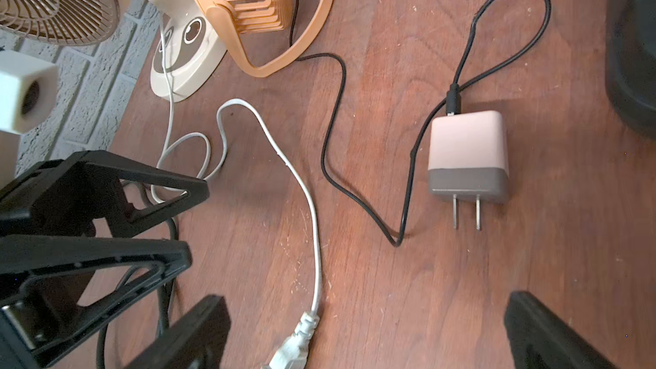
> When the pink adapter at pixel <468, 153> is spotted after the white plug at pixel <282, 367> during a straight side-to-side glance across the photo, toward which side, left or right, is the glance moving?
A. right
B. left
A
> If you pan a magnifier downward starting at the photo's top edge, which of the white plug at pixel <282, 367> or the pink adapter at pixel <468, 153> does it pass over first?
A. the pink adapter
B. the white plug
A
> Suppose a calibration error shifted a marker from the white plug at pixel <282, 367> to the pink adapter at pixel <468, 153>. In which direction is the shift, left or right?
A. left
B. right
B
